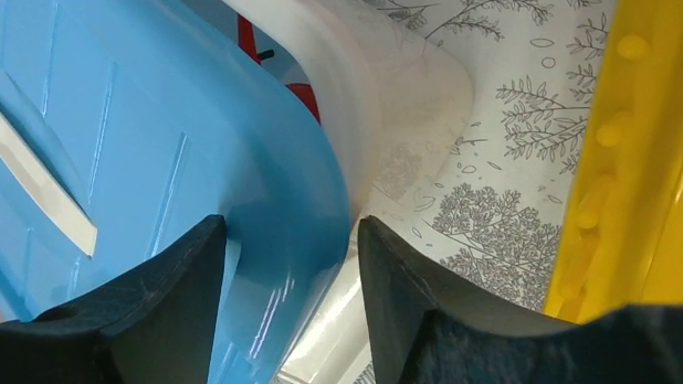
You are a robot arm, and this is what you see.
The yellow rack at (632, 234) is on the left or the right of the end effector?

right

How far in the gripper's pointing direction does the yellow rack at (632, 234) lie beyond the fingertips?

~0.037 metres

